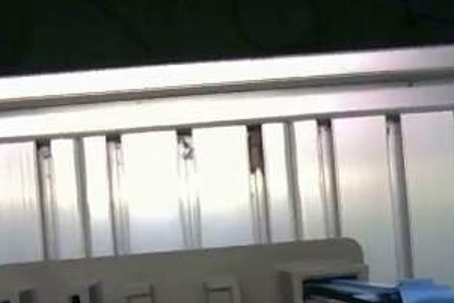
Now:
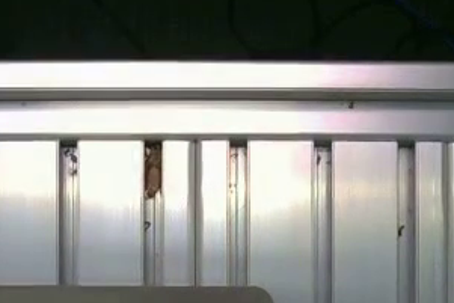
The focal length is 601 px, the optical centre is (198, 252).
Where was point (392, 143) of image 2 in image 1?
[449, 112]
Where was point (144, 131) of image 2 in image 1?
[246, 117]
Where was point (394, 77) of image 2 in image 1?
[444, 58]
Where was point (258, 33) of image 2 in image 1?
[263, 31]
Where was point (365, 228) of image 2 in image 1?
[433, 183]
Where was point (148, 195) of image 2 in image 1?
[251, 170]
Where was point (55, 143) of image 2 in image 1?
[173, 133]
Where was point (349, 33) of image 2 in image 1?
[349, 25]
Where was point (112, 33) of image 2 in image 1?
[125, 41]
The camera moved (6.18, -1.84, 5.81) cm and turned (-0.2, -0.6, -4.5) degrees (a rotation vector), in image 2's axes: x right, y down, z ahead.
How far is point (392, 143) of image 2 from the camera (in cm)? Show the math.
In image 1: (449, 112)
Lens distortion: small
Without the rotation = (449, 112) rotated by (0.2, 0.6, 4.5) degrees = (467, 130)
Disparity in x = 467 - 392 = 75 px
Pixels from centre = 467 - 198 = 269 px
Depth = (focal length * move right - pixels from centre * move ahead) / disparity = (601 * 6.18 - 269 * 5.81) / 75 = (3714.18 - 1562.89) / 75 = 2151.29 / 75 = 28.7 cm
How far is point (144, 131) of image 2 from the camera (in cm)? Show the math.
In image 1: (246, 117)
Lens distortion: small
Without the rotation = (246, 117) rotated by (0.2, 0.6, 4.5) degrees = (263, 119)
Disparity in x = 263 - 144 = 119 px
Pixels from centre = 263 - 198 = 65 px
Depth = (focal length * move right - pixels from centre * move ahead) / disparity = (601 * 6.18 - 65 * 5.81) / 119 = (3714.18 - 377.65) / 119 = 3336.53 / 119 = 28.0 cm
